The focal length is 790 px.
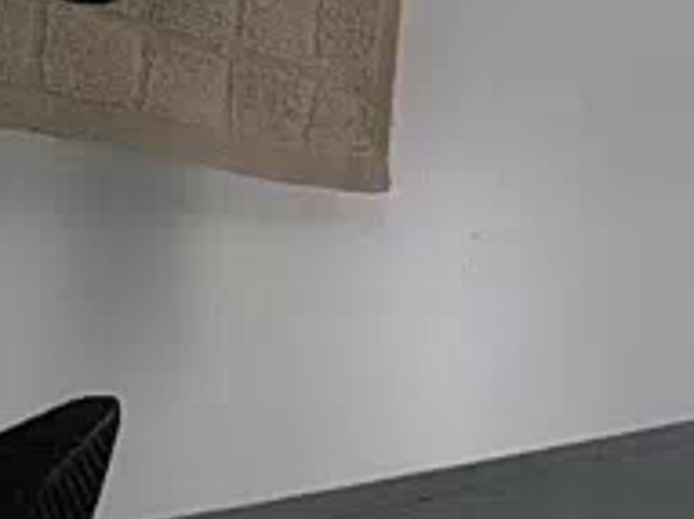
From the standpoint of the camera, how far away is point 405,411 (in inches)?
12.64

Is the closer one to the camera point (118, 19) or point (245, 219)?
point (118, 19)

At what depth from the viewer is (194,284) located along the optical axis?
273 mm

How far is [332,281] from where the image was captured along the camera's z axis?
0.297 m

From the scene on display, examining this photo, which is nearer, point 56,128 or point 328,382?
point 56,128

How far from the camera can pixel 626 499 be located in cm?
163.9

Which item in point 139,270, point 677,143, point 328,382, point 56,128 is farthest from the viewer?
point 677,143

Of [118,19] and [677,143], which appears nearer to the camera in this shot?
[118,19]

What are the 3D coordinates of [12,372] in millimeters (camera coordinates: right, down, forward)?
(-99, 33, 250)

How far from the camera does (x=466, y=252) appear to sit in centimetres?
32.4

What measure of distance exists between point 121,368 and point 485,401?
153 mm

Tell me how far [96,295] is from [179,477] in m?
0.070

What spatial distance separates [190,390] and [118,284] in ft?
0.146

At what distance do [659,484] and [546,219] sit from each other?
5.091 feet

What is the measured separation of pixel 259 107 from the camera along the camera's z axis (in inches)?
10.19

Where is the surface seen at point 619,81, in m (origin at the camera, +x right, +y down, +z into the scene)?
(0.127, -0.083, 0.351)

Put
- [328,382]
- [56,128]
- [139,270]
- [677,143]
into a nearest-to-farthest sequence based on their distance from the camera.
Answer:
[56,128] < [139,270] < [328,382] < [677,143]

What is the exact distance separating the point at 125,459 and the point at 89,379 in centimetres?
3.0

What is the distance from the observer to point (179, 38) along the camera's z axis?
0.797 ft

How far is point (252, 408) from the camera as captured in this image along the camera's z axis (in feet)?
0.949

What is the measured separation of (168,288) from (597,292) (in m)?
0.199

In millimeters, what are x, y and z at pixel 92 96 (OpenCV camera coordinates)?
(-73, -48, 233)

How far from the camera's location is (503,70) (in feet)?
1.048
